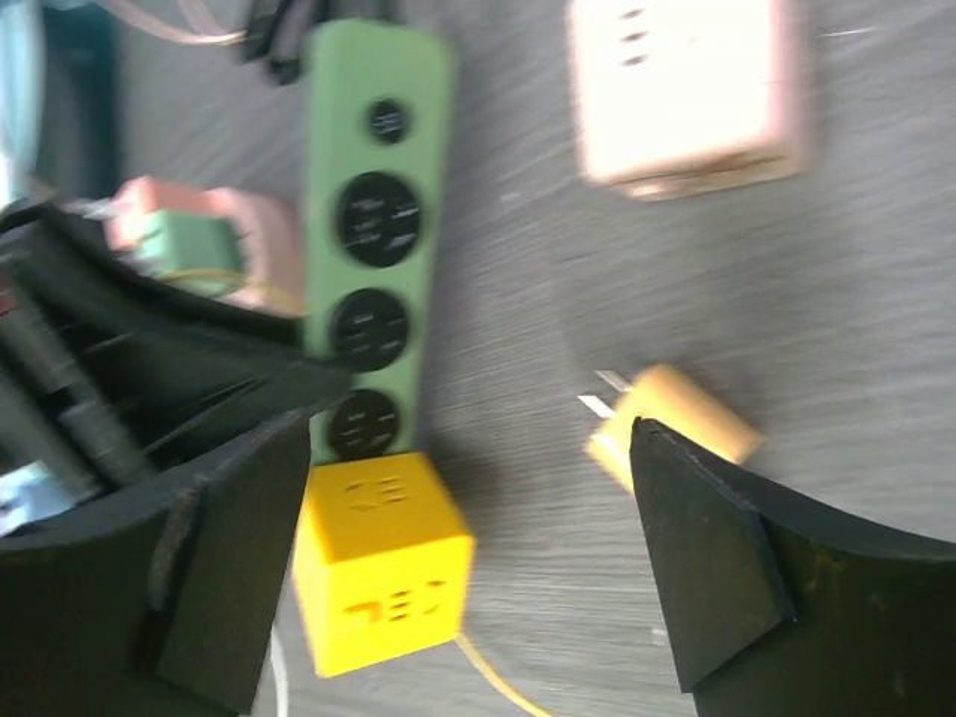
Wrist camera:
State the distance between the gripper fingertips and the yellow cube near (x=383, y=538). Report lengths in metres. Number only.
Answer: 0.084
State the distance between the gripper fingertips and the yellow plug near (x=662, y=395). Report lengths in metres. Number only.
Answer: 0.081
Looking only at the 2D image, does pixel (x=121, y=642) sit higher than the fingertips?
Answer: no
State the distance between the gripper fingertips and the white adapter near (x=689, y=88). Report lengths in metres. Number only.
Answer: 0.106
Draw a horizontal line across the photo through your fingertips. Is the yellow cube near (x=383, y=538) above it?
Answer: no
